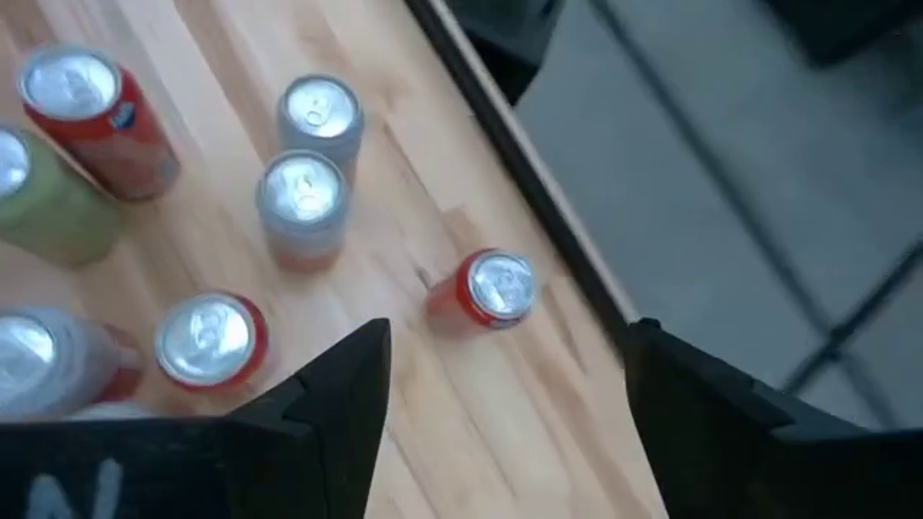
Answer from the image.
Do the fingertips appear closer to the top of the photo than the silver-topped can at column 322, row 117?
no

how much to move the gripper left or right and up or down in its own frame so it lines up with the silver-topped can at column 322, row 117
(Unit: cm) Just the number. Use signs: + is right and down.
-11.8, -3.5

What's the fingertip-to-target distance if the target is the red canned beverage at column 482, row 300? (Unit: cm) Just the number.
23.6

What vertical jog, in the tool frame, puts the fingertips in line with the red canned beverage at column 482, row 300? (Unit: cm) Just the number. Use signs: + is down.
9.2

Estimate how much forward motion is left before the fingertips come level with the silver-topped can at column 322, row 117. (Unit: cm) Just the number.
26.0

